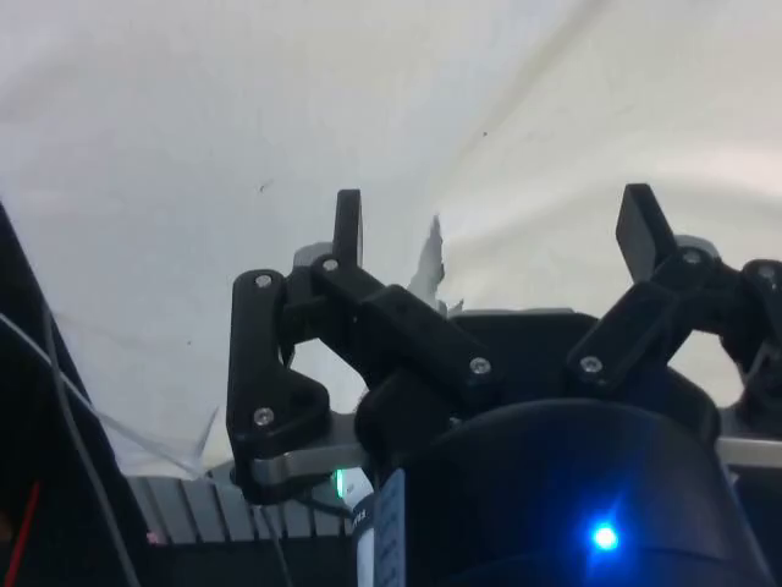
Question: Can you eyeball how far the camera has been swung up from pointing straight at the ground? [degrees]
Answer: 44°

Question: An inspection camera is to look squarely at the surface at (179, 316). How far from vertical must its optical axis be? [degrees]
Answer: 0°

